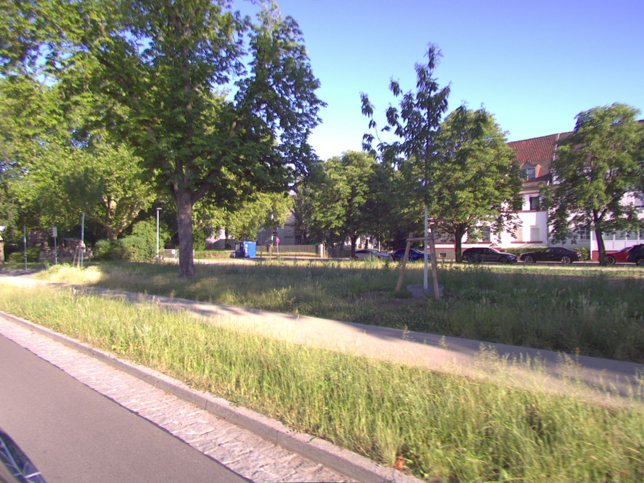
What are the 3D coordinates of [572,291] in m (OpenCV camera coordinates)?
(5.66, 1.10, 9.15)

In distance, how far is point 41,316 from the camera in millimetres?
8289

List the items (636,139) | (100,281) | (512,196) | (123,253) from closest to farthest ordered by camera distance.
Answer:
(100,281)
(636,139)
(512,196)
(123,253)

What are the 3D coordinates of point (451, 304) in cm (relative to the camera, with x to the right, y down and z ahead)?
(254, 120, 789)

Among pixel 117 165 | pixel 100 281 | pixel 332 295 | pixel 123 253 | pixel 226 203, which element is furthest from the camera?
pixel 123 253

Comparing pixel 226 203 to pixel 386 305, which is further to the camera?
pixel 226 203

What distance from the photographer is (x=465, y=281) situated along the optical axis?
11.2 m

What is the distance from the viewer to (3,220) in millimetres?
36000

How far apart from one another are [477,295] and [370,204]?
104 ft

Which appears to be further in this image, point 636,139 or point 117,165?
point 117,165

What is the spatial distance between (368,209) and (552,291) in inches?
1350

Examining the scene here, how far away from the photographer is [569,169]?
88.0 feet

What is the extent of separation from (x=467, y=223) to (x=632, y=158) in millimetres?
10391

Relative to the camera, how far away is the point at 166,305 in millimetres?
10547

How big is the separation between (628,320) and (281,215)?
181 ft

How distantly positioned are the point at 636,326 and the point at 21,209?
41.7 meters

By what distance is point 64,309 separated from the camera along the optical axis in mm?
9523

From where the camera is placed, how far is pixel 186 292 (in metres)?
12.1

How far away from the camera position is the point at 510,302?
24.1 ft

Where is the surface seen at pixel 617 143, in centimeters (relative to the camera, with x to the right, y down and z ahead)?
(1892, -613, 2589)

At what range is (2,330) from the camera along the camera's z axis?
26.4 feet

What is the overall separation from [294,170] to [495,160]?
68.9 ft

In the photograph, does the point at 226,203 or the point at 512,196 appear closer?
the point at 226,203
